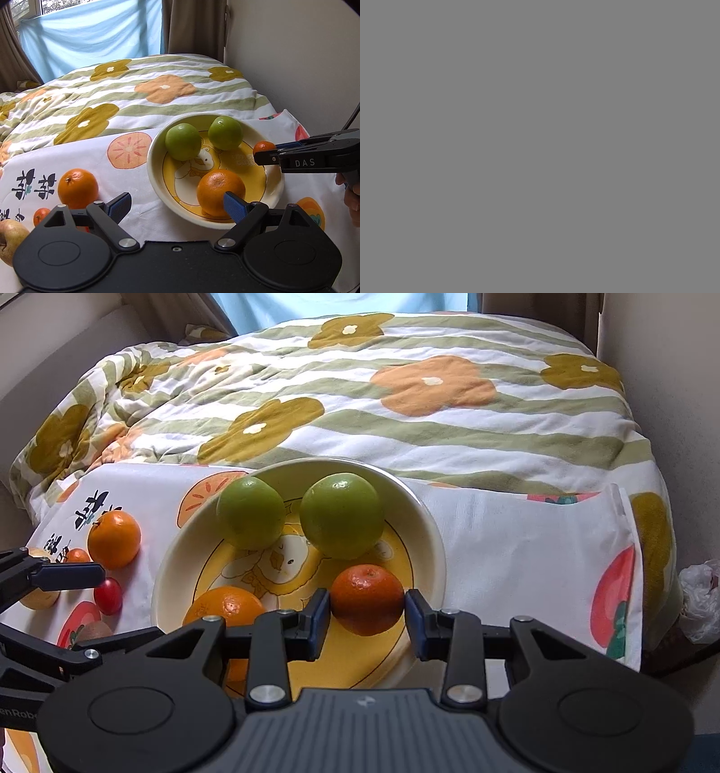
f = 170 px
### What's the z-distance of the large orange @ x=217, y=189 from the camera?
[a] 18.0 cm
[b] 11.8 cm
[a] 18.0 cm

### What's the z-distance of the small mandarin @ x=263, y=146 from the camera?
[a] 10.6 cm
[b] 75.8 cm
[c] 20.5 cm
[d] 39.4 cm
[c] 20.5 cm

### What's the z-distance of the spot at pixel x=311, y=155 from the camera?
[a] 10.6 cm
[b] 1.7 cm
[c] 5.8 cm
[d] 3.2 cm
[a] 10.6 cm

### What's the z-distance of the spot at pixel x=104, y=155 from the camera?
[a] 57.0 cm
[b] 27.0 cm
[b] 27.0 cm

### What's the z-distance of the spot at pixel x=61, y=59 from the camera?
[a] 68.2 cm
[b] 103.9 cm
[b] 103.9 cm

### What's the z-distance of the spot at pixel x=117, y=121 from the camera?
[a] 41.4 cm
[b] 114.3 cm
[c] 58.1 cm
[d] 81.5 cm
[c] 58.1 cm

### Is the camera more than 11 cm away from the spot at pixel x=196, y=246?
[a] No
[b] Yes
[a] No

### How far does the spot at pixel x=195, y=195 lie from the point of view of this shot?
[a] 42.8 cm
[b] 82.4 cm
[c] 22.2 cm
[d] 158.7 cm
[c] 22.2 cm

